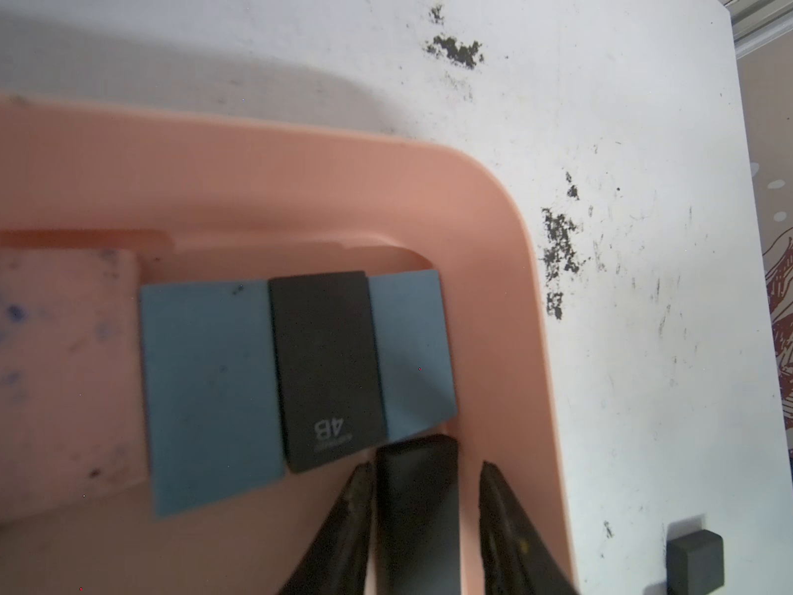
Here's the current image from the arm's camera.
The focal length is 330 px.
claw alignment to the pink eraser at 41,381 (centimetres; count right and down as positive)	(-6.9, -4.7)
the black eraser at 415,510 vertical displacement from TCP boresight, wrist camera (centimetres; count down as positive)	0.8
